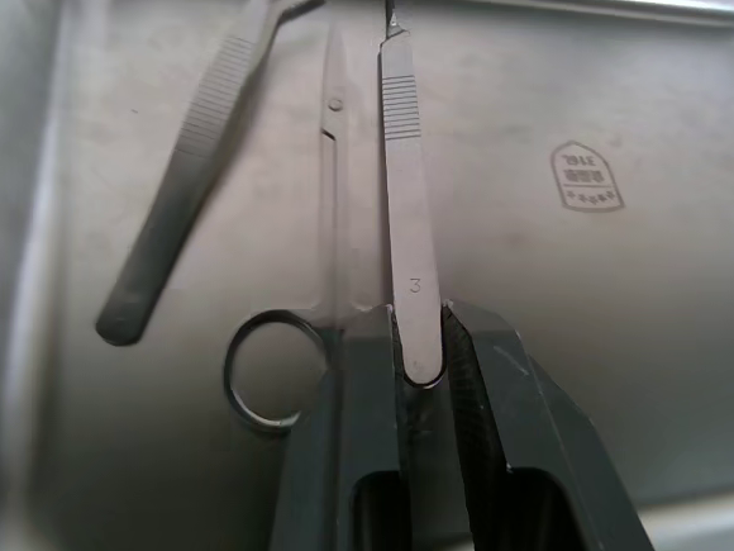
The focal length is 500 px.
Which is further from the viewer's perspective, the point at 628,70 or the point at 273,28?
the point at 628,70

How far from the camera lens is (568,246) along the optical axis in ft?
0.415

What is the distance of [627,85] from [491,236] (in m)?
0.082

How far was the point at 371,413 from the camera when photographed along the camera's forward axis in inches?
2.63

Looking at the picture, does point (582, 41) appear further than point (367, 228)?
Yes

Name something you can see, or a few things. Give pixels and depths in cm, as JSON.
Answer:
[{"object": "scalpel handle", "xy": [405, 193], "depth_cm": 11.6}]

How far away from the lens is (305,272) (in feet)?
0.357

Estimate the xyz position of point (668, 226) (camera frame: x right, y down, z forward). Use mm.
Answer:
(85, -14, 137)

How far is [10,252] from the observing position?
0.316 feet

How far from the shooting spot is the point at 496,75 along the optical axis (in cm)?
14.5

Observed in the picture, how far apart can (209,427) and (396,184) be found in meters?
0.066

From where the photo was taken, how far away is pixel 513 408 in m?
0.067

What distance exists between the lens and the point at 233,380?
0.318 feet

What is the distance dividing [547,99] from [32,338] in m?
0.143

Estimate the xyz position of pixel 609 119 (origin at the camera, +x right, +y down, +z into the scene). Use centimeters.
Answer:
(7.4, -4.7, 14.9)

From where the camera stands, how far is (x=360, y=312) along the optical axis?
4.23 inches

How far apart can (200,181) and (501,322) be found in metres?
0.072

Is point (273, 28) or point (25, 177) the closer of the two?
point (25, 177)
